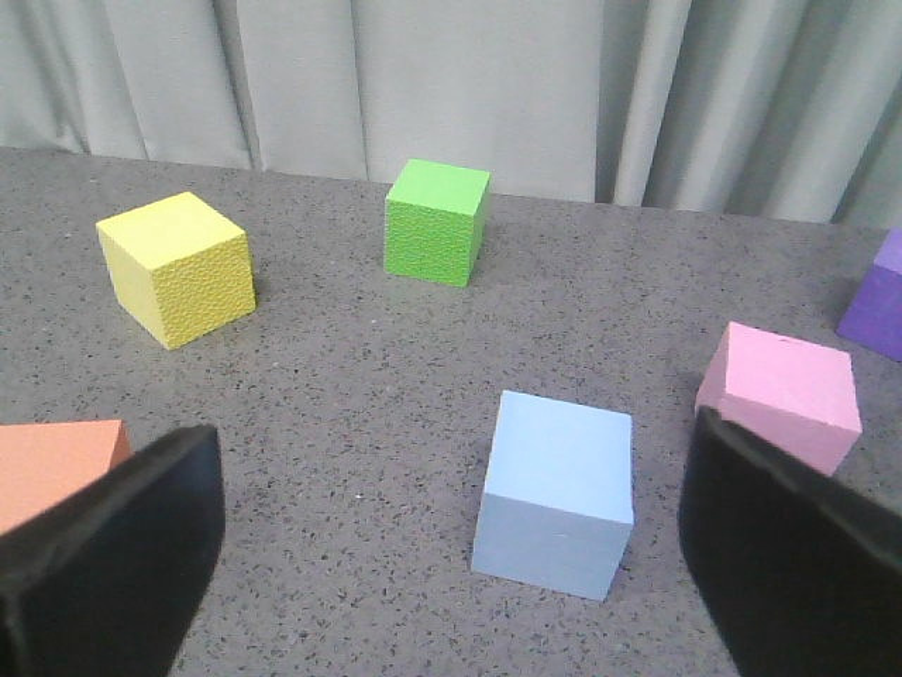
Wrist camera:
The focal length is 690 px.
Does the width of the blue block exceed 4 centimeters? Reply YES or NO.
YES
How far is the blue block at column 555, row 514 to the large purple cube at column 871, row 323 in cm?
~30.0 centimeters
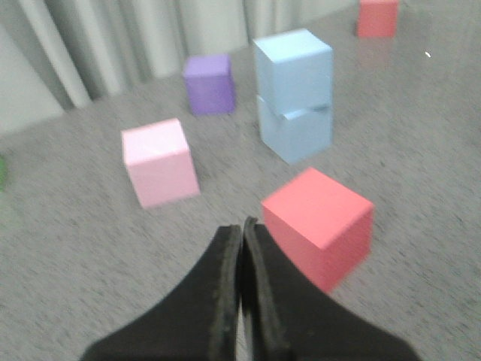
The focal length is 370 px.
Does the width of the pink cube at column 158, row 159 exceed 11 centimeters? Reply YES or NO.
NO
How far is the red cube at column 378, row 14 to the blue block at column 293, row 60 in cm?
~37.9 centimeters
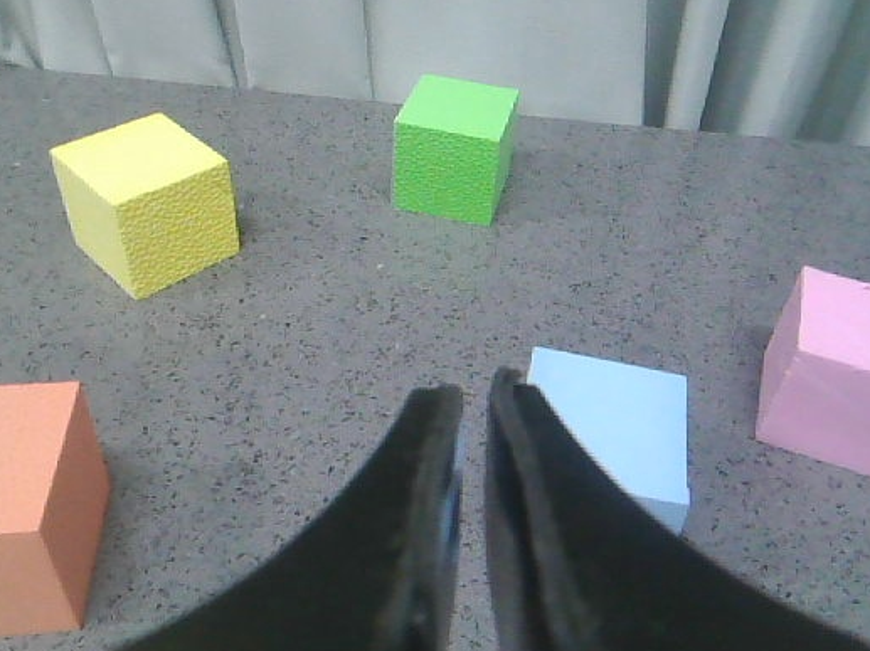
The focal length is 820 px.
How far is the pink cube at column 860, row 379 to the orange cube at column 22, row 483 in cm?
~30.8 centimeters
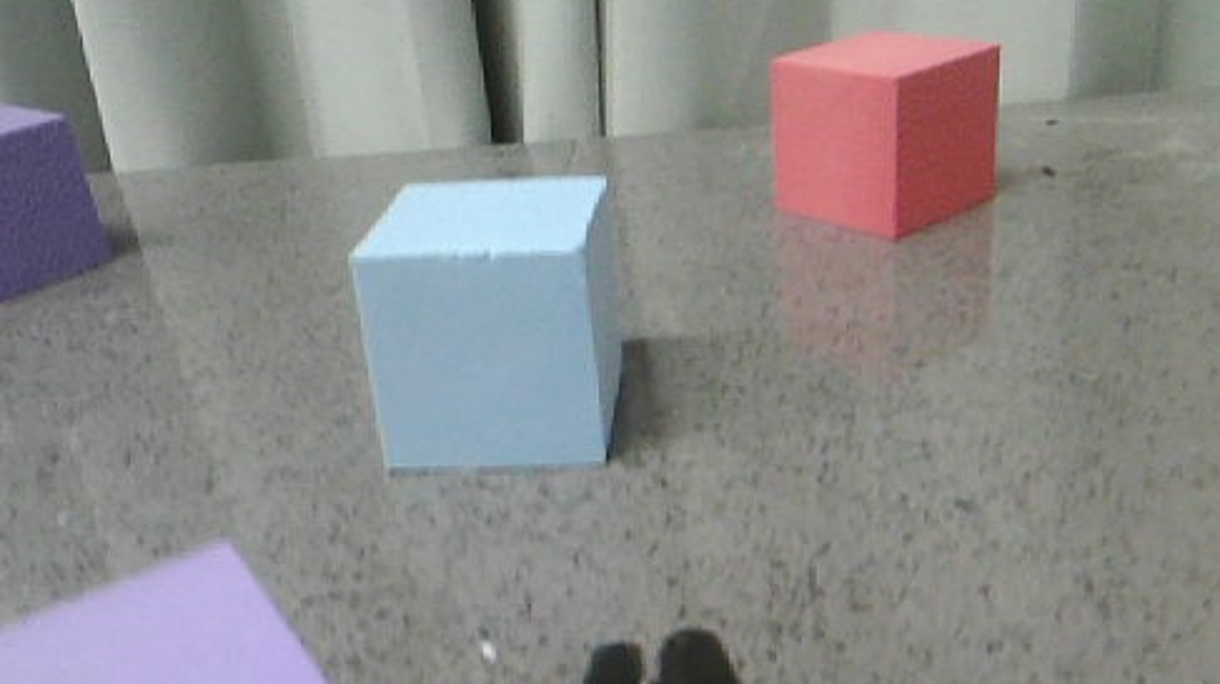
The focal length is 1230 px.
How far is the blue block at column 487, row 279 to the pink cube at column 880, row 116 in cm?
~19.2 centimeters
